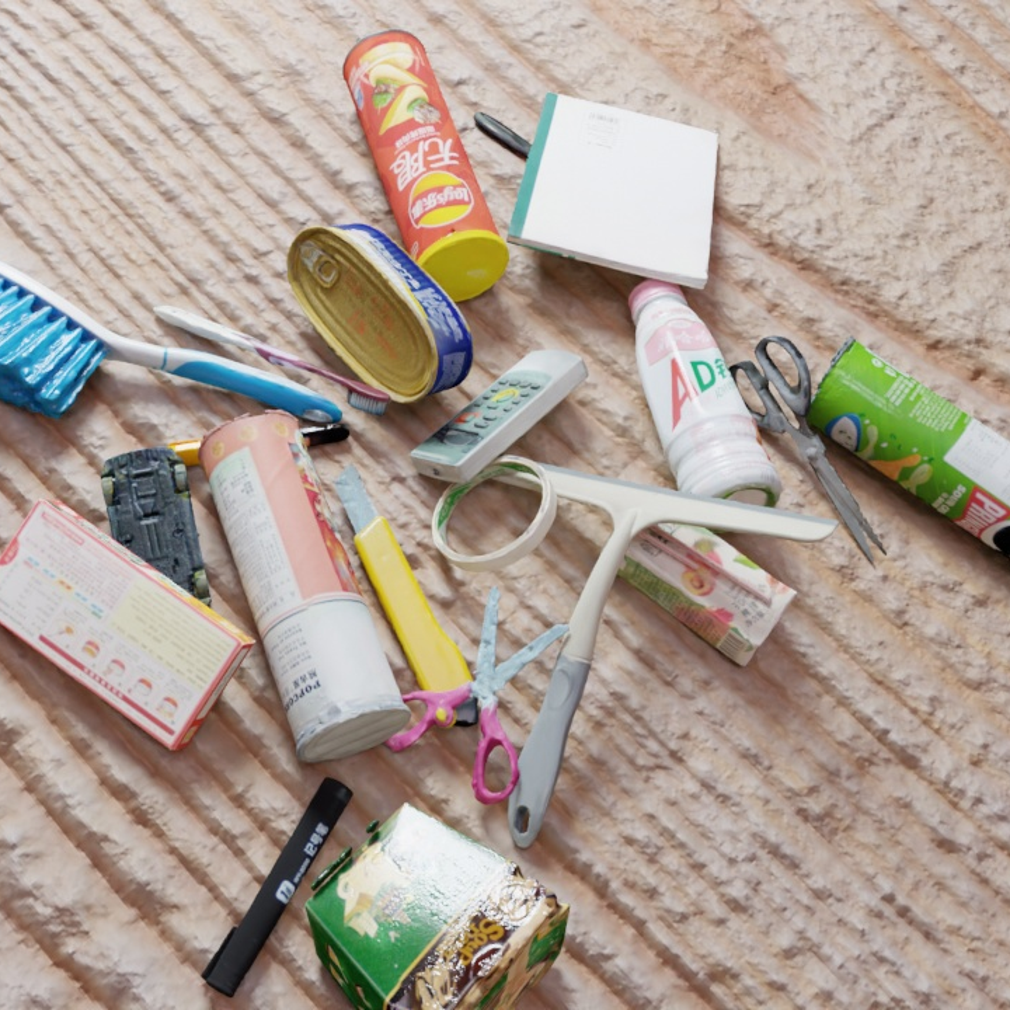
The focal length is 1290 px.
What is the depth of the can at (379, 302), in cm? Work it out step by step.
Edges: (301, 231), (452, 388)
Real span across the view ≈ 15.1 cm
Apparent span = sqrt((452 - 301)^2 + (388 - 231)^2) = 218 px
Depth = focal length * real span / apparent span = 1290 * 15.1 / 218 = 89.4 cm
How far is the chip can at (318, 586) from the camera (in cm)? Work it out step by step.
Edges: (247, 415), (357, 754)
Real span across the view ≈ 22.0 cm
Apparent span = sqrt((357 - 247)^2 + (754 - 415)^2) = 356 px
Depth = focal length * real span / apparent span = 1290 * 22.0 / 356 = 79.7 cm
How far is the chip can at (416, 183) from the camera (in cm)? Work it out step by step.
Edges: (368, 37), (476, 297)
Real span across the view ≈ 21.2 cm
Apparent span = sqrt((476 - 368)^2 + (297 - 37)^2) = 282 px
Depth = focal length * real span / apparent span = 1290 * 21.2 / 282 = 97.0 cm
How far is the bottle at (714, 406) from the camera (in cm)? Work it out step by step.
Edges: (651, 279), (748, 504)
Real span across the view ≈ 17.3 cm
Apparent span = sqrt((748 - 651)^2 + (504 - 279)^2) = 245 px
Depth = focal length * real span / apparent span = 1290 * 17.3 / 245 = 91.1 cm
